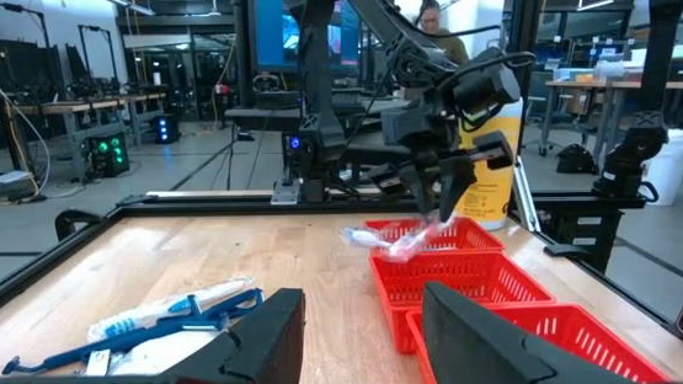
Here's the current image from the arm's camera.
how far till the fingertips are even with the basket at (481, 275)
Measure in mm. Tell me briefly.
Something like 315 millimetres.
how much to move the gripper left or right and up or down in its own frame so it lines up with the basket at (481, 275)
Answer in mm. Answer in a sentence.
You'd move 169 millimetres right and 154 millimetres down.
